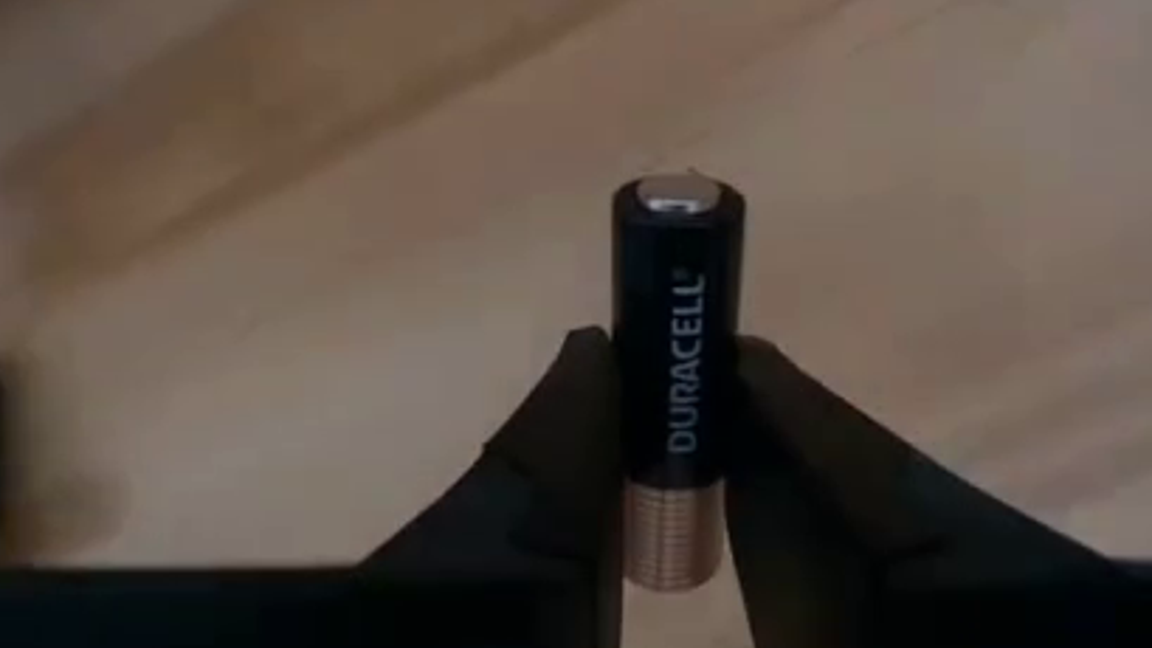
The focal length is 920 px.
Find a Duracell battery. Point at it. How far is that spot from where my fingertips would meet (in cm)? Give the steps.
Where the fingertips would meet: at (665, 373), depth ≈ 11.0 cm
Duracell battery: at (677, 362), depth ≈ 8.8 cm
Ahead = object depth − fingertip depth = 8.8 − 11.0 = -2.2 cm
Right of the fingertips ≈ -0.1 cm
Down from the fingertips ≈ -0.5 cm
Distance = √(ahead² + right² + down²) = √((-2.2)² + (-0.1)² + (-0.5)²) = 2.3 cm
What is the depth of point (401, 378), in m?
0.16
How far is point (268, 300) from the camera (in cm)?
16.5
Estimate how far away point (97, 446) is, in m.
0.17
